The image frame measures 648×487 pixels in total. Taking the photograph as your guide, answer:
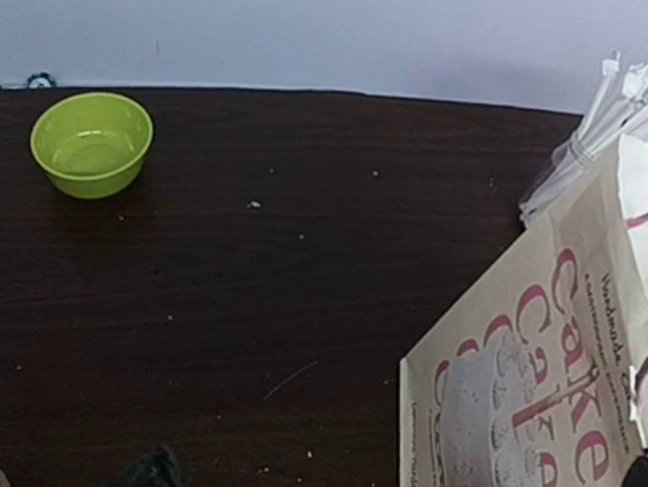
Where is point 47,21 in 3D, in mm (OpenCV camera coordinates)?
(-310, -234, 511)

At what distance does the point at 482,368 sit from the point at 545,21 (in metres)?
0.52

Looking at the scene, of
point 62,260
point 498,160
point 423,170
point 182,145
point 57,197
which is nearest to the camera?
point 62,260

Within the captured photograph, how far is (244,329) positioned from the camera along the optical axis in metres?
0.43

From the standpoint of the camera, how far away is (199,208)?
1.625 feet

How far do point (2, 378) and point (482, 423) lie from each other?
13.55 inches

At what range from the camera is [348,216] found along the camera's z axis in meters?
0.53

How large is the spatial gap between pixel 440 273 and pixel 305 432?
0.677 ft

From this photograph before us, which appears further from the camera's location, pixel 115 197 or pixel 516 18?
pixel 516 18

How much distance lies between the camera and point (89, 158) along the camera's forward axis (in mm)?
490

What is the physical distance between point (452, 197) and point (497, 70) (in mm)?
231

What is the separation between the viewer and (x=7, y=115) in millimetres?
514

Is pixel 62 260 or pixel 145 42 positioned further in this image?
pixel 145 42

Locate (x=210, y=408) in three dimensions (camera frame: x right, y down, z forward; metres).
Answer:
(-0.087, 0.123, 0.388)

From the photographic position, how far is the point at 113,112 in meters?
0.49

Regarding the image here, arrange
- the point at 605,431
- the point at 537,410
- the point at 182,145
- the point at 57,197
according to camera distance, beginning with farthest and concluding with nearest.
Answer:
the point at 182,145 > the point at 57,197 > the point at 537,410 > the point at 605,431

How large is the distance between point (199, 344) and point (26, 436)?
155 millimetres

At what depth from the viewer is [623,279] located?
18.1 centimetres

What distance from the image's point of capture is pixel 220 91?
60.1 centimetres

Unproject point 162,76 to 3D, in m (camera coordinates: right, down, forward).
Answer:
(-0.195, -0.193, 0.602)

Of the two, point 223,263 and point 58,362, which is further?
point 223,263

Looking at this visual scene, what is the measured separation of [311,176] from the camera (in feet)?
1.80

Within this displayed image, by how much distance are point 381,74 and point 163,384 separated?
45.8 cm
